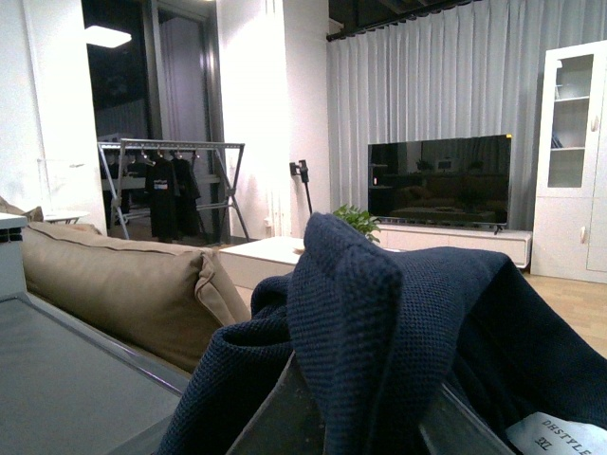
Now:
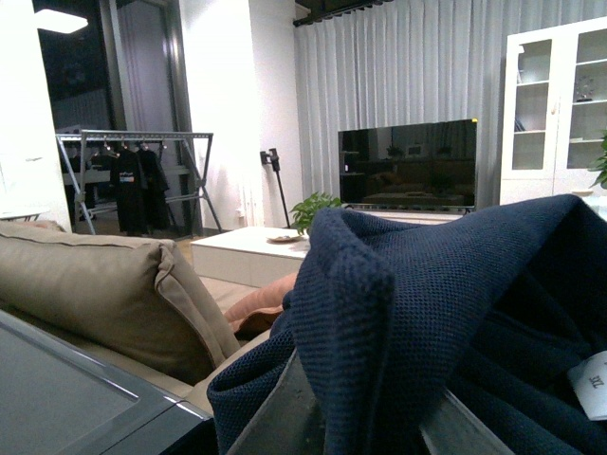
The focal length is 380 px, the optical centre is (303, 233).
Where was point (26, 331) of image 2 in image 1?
[80, 329]
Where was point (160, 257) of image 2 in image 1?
[201, 264]
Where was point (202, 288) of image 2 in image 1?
[237, 296]
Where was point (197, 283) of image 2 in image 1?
[233, 292]
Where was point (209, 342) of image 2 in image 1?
hidden
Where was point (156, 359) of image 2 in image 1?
[192, 363]
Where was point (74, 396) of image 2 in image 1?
[129, 393]
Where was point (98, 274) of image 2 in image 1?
[141, 278]
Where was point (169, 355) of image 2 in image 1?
hidden
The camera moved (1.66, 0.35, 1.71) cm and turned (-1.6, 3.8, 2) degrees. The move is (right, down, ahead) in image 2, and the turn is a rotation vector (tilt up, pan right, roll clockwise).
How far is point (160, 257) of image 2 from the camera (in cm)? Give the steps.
In image 1: (201, 264)
Lens distortion: small
With the camera's turn undone = (201, 264) rotated by (1.6, -3.8, -2) degrees = (175, 258)
Shift in x = 175 − 160 = 15 px
Pixels from centre = 175 − 303 = -128 px
Depth = (focal length × move right − pixels from centre × move ahead) ÷ shift = (380 × 1.66 − (-128) × 1.71) ÷ 15 = (630.8 − (-218.88)) ÷ 15 = 849.68 ÷ 15 = 56.6 cm
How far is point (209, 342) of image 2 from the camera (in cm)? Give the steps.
In image 1: hidden, so can't triangulate
Depth ≈ 59.0 cm
